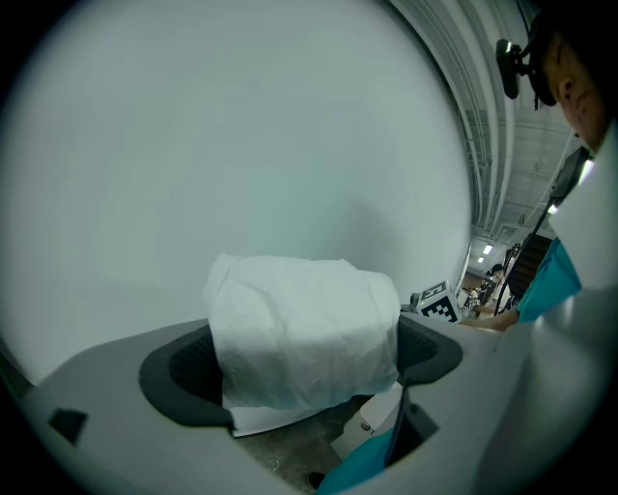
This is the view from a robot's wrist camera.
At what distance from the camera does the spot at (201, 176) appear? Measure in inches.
6.4
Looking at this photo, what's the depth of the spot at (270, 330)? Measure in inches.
2.8
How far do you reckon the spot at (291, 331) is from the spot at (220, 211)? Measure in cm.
19.1
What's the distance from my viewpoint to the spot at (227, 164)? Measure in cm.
17.4
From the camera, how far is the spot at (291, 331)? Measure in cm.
7.2
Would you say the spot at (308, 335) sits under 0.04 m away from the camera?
no
